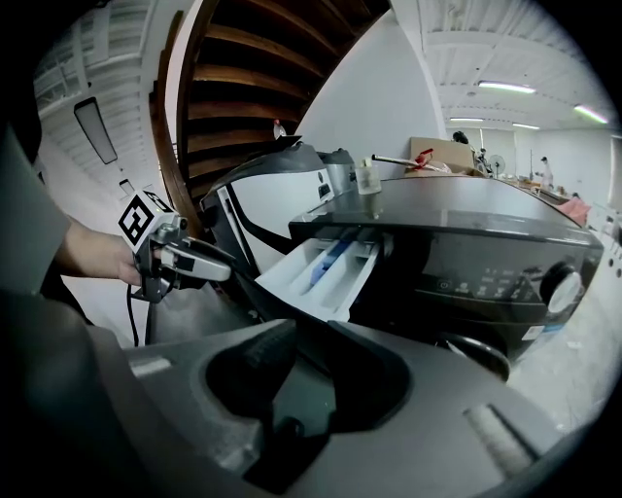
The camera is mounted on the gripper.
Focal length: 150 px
Check the photo: how much farther is the spot at pixel (193, 230) than the spot at pixel (381, 215) (m)?
0.961 m

From this vantage point, how far off is the spot at pixel (203, 193) (m)?
1.346 m

Which sits closer to the camera, the spot at pixel (276, 178) or the spot at pixel (214, 300), in this frame?
the spot at pixel (276, 178)

Distance of the spot at pixel (299, 167) from the lens (m)?
0.529 m

What is the distance between the camera and the spot at pixel (269, 174) (m)?
0.483 m

